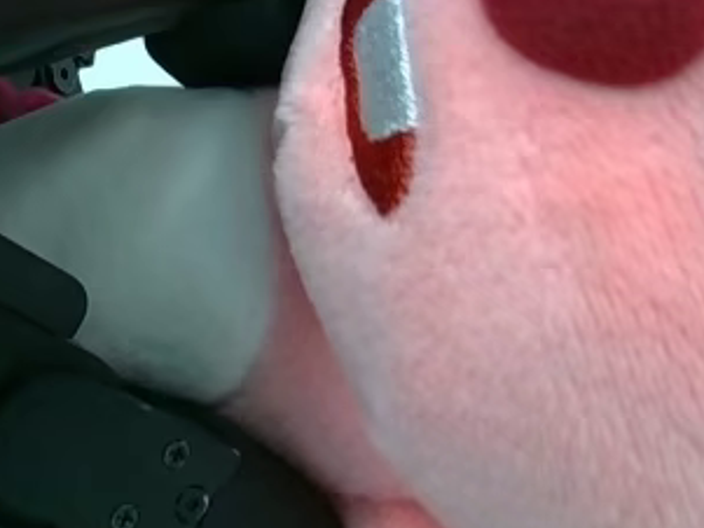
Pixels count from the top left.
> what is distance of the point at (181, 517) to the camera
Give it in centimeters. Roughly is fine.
10 cm
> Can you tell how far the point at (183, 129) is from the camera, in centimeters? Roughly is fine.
10 cm
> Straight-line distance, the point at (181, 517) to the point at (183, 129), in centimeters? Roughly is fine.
4 cm
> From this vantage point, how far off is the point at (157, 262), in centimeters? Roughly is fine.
9 cm
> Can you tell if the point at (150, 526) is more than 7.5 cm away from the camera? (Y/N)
Y
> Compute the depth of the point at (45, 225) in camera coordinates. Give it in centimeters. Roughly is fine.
9 cm
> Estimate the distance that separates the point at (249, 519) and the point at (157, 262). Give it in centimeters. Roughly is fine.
3 cm
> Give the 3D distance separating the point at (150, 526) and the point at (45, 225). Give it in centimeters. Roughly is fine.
3 cm
